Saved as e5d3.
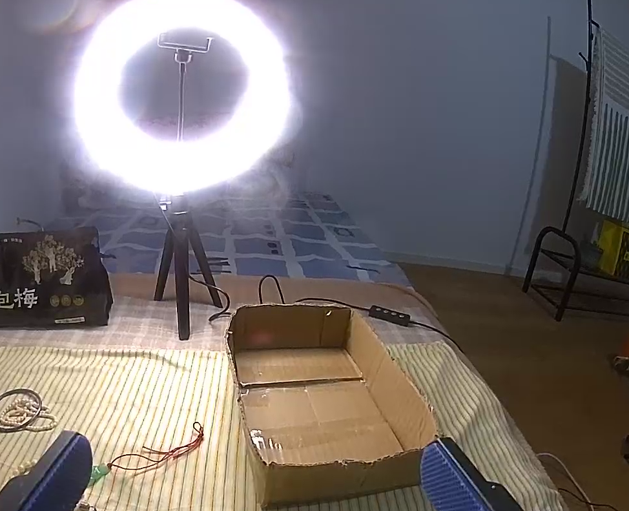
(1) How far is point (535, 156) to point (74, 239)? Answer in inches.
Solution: 88.4 inches
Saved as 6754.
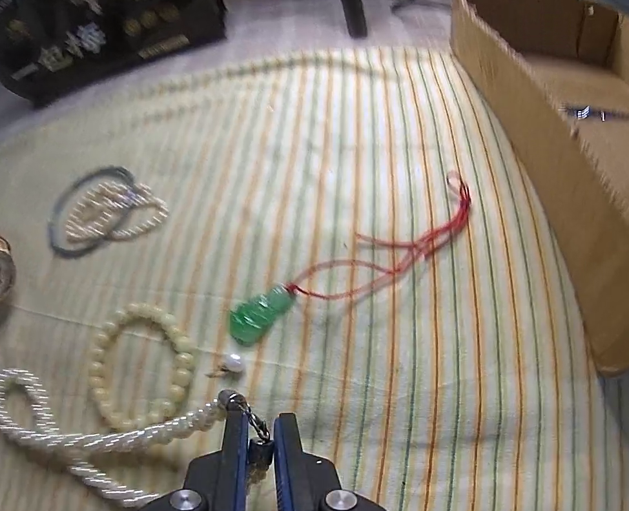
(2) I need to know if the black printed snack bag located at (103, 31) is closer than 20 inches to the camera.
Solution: yes
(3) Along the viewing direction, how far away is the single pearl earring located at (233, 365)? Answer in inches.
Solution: 6.3 inches
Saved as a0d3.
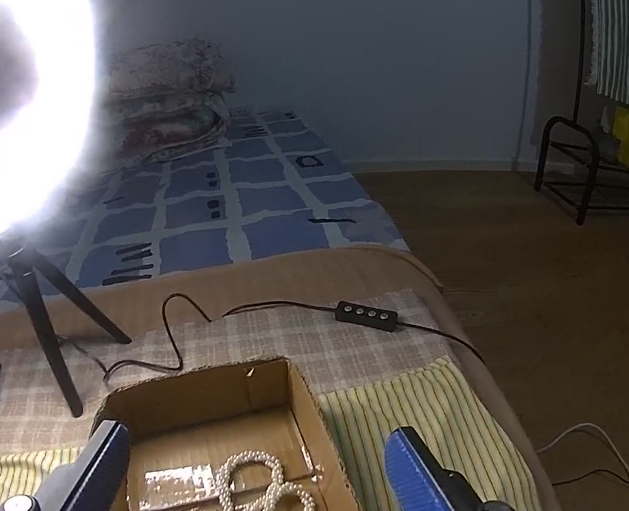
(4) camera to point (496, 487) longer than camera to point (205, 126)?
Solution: no
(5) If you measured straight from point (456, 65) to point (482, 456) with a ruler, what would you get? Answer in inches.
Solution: 67.6 inches
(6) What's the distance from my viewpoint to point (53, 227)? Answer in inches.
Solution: 28.7 inches
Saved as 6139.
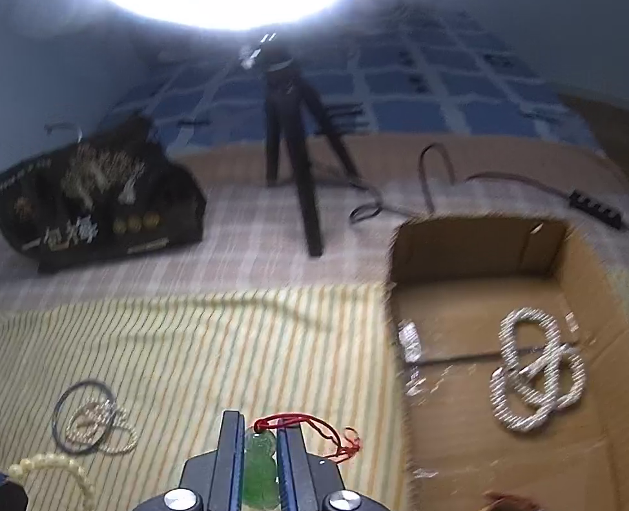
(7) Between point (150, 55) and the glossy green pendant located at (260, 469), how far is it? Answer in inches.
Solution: 46.6 inches
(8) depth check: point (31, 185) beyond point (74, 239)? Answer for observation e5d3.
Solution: yes
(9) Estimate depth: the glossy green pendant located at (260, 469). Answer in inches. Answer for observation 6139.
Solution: 4.4 inches
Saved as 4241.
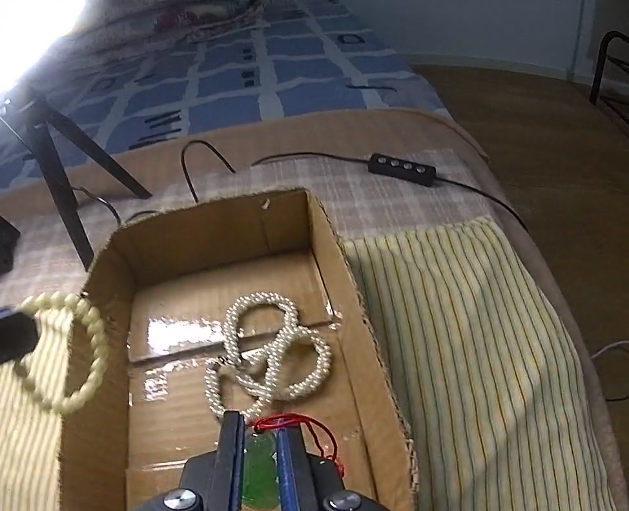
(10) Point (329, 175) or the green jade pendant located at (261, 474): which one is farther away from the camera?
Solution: point (329, 175)
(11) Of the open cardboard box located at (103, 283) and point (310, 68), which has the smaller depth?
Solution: the open cardboard box located at (103, 283)
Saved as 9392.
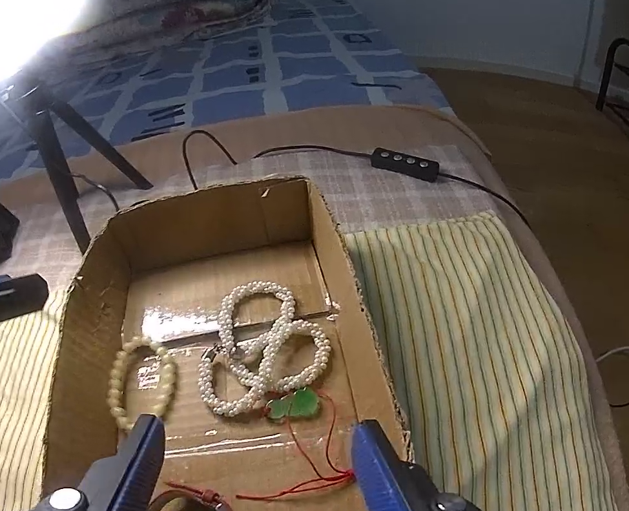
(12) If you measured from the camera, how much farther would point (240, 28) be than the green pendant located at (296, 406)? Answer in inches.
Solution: 28.3 inches
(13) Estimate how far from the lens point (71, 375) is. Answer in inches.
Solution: 7.8 inches
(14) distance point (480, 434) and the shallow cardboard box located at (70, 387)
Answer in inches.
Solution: 9.9 inches
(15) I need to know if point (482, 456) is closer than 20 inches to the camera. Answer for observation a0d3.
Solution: yes
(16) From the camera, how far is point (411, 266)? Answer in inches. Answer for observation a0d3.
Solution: 21.6 inches
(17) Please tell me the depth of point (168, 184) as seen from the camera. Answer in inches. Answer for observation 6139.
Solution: 14.1 inches
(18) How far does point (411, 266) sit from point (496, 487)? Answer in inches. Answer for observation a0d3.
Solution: 13.1 inches
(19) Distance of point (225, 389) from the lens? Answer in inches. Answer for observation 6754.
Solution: 6.1 inches
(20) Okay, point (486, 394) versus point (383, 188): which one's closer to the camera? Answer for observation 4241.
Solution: point (486, 394)
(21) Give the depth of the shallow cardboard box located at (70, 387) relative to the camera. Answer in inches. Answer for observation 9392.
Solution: 7.6 inches
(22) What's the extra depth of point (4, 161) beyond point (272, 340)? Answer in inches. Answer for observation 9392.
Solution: 13.7 inches
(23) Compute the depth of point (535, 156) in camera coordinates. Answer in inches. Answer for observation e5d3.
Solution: 77.3 inches
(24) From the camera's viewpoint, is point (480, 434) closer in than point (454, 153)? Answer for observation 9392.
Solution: yes
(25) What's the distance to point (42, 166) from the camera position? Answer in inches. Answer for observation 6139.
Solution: 13.0 inches
